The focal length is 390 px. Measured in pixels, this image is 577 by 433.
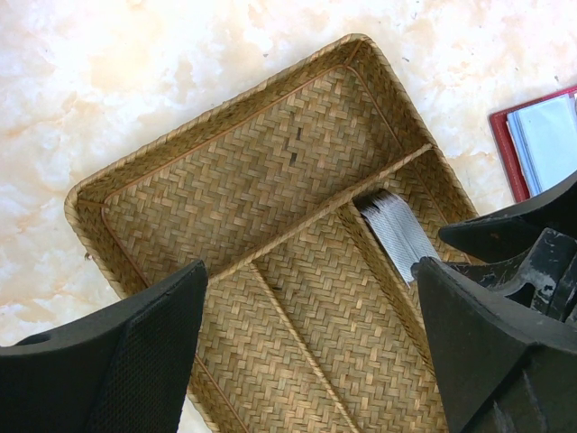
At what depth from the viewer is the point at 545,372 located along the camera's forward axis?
0.208 ft

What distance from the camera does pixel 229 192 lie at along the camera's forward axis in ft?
1.103

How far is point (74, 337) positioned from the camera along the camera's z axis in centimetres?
7.7

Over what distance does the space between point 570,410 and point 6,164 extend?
382mm

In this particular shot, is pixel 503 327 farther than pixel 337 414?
No

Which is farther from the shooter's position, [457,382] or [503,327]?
[457,382]

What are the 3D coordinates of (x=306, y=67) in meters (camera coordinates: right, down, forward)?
(0.015, -0.115, 0.301)

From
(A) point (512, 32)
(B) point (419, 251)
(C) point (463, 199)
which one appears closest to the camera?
(B) point (419, 251)

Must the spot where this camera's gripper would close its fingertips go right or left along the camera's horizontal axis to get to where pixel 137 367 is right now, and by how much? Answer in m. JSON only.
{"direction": "left", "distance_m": 0.043}

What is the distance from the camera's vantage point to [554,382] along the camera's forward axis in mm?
61

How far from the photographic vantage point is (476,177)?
0.357 meters

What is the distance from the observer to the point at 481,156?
35.8 centimetres

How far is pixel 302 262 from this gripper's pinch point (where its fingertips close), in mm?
193

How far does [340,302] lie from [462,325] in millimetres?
248

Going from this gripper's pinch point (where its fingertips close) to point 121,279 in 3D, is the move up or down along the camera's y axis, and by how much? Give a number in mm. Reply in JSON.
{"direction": "down", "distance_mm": 27}

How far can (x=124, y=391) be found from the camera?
0.270 ft

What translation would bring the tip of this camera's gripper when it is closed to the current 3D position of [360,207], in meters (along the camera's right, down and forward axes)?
(0.044, -0.026, 0.140)

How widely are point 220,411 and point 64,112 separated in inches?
10.77

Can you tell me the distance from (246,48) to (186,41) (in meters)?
0.051

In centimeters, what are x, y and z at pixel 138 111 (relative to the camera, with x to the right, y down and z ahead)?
(-12.4, -8.7, 33.1)

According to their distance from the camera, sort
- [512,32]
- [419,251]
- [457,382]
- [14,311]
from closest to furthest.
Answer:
1. [457,382]
2. [419,251]
3. [14,311]
4. [512,32]

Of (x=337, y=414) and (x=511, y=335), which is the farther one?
(x=337, y=414)

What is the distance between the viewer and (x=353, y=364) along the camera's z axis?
0.343 m

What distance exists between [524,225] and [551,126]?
233 mm

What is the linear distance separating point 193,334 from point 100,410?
5.3cm

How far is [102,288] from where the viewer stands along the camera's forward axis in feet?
1.072

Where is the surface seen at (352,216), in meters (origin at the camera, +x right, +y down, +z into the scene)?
(0.048, 0.000, 0.284)
